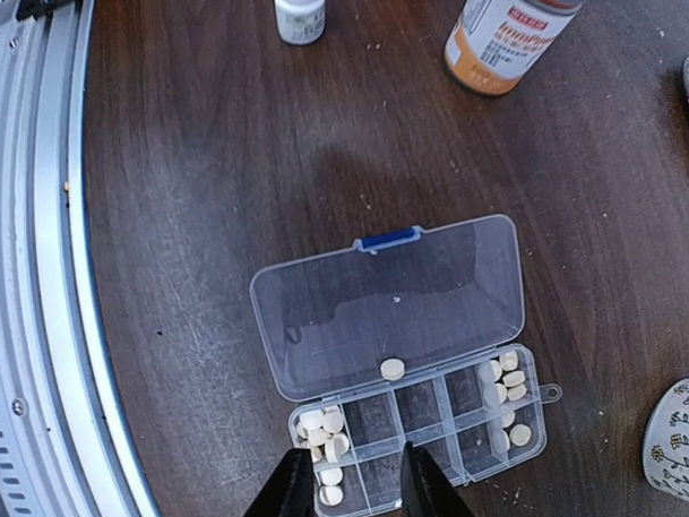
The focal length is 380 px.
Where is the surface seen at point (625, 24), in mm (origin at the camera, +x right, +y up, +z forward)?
(269, 226, 251)

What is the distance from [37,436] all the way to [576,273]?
0.346 metres

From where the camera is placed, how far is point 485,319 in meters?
0.197

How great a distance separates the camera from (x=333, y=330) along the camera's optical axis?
19.1 cm

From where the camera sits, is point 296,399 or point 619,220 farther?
point 619,220

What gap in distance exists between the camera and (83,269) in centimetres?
18.4

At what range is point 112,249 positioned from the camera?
18.8cm

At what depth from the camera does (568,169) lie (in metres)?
0.217

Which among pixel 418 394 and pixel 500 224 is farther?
pixel 500 224

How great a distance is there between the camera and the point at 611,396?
7.75 inches

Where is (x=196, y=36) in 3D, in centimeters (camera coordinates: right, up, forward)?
(-9.8, 14.6, 21.1)

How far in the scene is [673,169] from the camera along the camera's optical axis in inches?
9.01

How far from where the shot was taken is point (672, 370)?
0.203 m

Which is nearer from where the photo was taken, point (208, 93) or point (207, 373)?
point (207, 373)

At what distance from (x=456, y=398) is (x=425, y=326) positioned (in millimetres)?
43

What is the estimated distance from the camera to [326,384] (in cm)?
18.6

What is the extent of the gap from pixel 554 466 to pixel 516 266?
12.9 centimetres

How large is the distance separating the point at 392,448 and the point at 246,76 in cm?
22.5

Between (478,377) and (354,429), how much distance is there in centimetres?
7.0

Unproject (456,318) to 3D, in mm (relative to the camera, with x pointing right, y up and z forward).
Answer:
(59, -32, 196)

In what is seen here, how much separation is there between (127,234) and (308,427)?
140 mm
